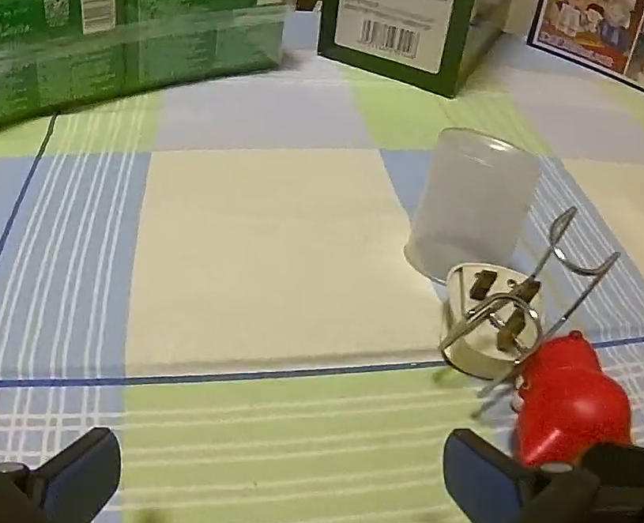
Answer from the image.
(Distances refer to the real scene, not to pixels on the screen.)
the spot at pixel (394,279) → the spot at pixel (13,320) length ... 18.5 cm
the spot at pixel (32,234) → the spot at pixel (261,382) length ... 15.0 cm
the spot at pixel (160,77) → the spot at pixel (302,231) length ... 18.3 cm
lens-to-spot at pixel (302,231) distance ... 31.4 cm
the spot at pixel (261,382) vs the spot at pixel (32,234) farther ... the spot at pixel (32,234)
estimated depth of the spot at pixel (160,77) ... 40.4 cm
the spot at pixel (13,320) camera distance ... 24.0 cm
